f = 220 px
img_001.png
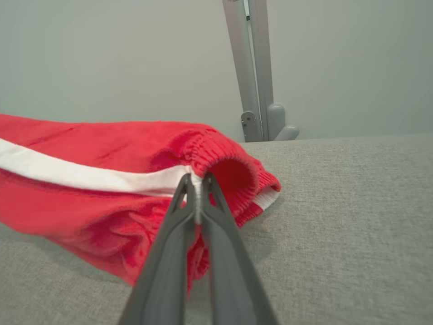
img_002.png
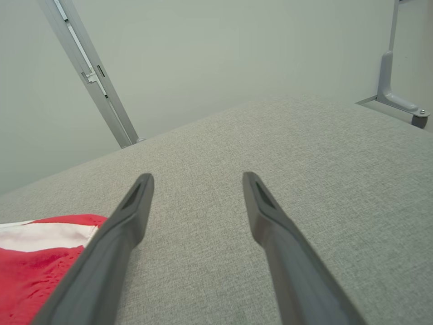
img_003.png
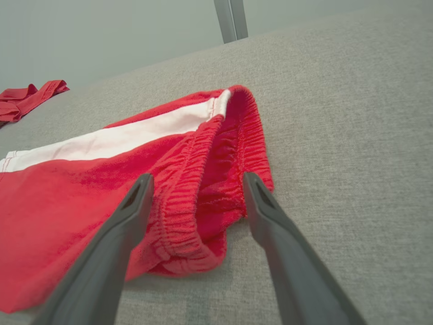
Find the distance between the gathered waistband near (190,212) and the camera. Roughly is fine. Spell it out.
Ten centimetres.
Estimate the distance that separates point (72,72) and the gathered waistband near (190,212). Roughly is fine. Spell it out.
Ninety-one centimetres.
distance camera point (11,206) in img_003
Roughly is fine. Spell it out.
Nineteen centimetres.
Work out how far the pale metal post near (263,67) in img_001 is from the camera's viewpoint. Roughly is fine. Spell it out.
Forty-eight centimetres.
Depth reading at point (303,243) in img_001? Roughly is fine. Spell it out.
Seventeen centimetres.
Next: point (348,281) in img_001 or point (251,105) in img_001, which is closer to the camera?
Point (348,281) in img_001.
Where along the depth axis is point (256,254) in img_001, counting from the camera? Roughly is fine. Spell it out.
Seventeen centimetres.
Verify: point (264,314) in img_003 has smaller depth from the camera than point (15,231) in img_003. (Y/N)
Y.
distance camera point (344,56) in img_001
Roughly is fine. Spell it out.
Forty-four centimetres.
